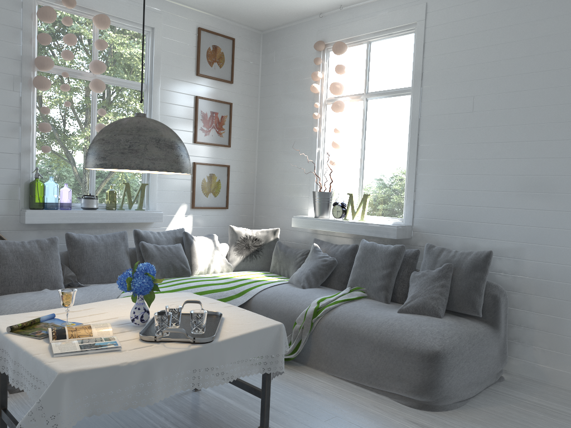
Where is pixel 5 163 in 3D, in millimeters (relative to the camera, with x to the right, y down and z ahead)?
(-2660, -571, 4704)

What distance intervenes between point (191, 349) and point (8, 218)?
3.23 meters

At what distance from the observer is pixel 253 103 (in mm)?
6775

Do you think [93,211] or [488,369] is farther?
[93,211]

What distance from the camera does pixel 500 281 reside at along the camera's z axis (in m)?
4.51

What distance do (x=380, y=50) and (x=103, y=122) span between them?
10.3 ft

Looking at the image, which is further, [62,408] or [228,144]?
[228,144]

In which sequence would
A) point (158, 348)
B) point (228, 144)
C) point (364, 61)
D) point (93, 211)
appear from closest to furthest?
point (158, 348) → point (93, 211) → point (364, 61) → point (228, 144)

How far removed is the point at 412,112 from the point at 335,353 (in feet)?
8.55

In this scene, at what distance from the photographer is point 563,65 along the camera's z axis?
412cm

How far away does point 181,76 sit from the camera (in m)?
5.96

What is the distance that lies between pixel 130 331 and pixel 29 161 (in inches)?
116

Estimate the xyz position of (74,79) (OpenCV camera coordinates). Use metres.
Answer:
(-2.19, -1.50, 5.15)

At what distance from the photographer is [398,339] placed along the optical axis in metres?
3.73

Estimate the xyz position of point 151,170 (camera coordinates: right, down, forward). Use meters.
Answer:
(-0.70, -0.27, 2.58)

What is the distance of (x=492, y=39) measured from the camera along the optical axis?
178 inches

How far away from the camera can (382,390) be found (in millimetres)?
3776

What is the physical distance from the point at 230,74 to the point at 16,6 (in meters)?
2.54

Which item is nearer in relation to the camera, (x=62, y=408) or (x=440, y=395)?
(x=62, y=408)

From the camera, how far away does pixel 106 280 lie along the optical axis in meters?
4.84

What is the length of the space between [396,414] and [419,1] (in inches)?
157

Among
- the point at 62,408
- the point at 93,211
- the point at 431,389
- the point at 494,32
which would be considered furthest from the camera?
the point at 93,211

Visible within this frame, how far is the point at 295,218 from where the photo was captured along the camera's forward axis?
595 centimetres
